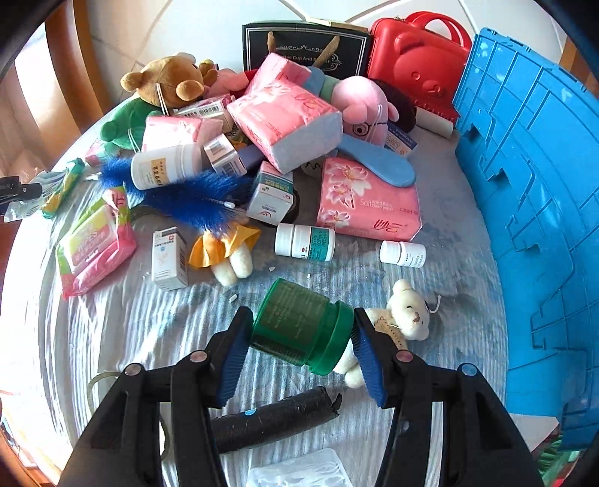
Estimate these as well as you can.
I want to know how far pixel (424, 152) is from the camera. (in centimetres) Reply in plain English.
Somewhere near 37.2 centimeters.

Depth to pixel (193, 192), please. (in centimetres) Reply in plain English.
22.0 centimeters from the camera.

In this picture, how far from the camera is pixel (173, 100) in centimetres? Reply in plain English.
Approximately 26.3 centimeters.

